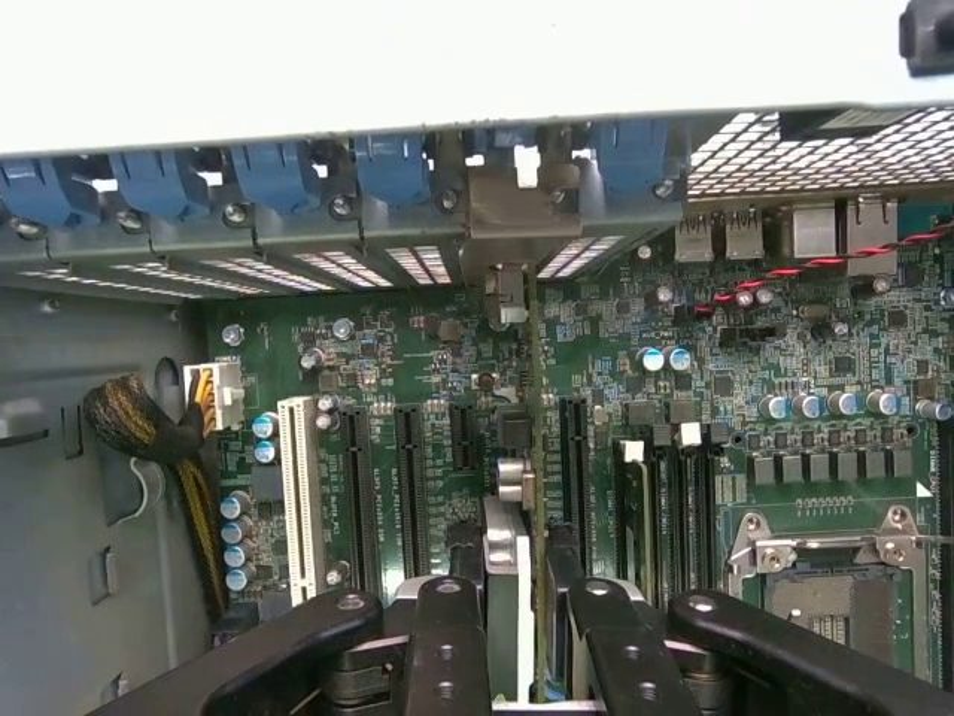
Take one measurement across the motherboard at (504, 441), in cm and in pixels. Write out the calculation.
Physical span: about 26.7 cm
Edges: (240, 428), (943, 463)
Span in the image = sqrt((943 - 240)^2 + (463 - 428)^2) = 704 px
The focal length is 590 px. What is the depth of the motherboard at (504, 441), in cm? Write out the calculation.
Distance = focal length * physical span / span in the image = 590 * 26.7 / 704 = 22.4 cm
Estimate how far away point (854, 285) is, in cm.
21.7
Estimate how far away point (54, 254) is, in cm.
11.2
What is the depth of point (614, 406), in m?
0.221
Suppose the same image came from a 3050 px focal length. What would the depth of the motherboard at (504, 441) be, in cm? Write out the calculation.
Distance = focal length * physical span / span in the image = 3050 * 26.7 / 704 = 115.7 cm
